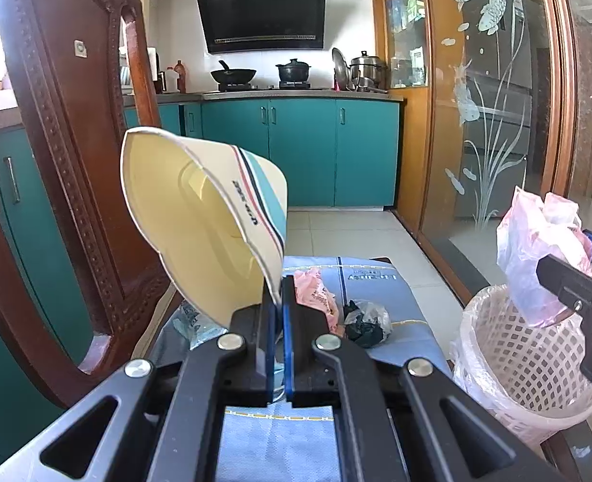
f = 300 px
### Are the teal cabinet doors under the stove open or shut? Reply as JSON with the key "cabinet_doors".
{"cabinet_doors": "shut"}

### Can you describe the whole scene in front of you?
I'm looking across a chair with a blue seat and a carved dark wooden frame, with some crumpled plastic on the seat and a lined white wastebasket to the right. Behind it is a kitchen with teal cabinets, cookware on the counter and a dark range hood on the wall. A glass door with a white plant design stands on the right.

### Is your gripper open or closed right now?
My gripper is closed on the rim of a paper cup.

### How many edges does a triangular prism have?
Nine edges

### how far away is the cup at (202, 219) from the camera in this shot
0.4 feet.

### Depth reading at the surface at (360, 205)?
6.6 feet.

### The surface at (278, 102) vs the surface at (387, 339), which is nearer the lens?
The surface at (387, 339).

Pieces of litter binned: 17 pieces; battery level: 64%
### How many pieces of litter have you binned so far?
I have binned 17 pieces of litter so far.

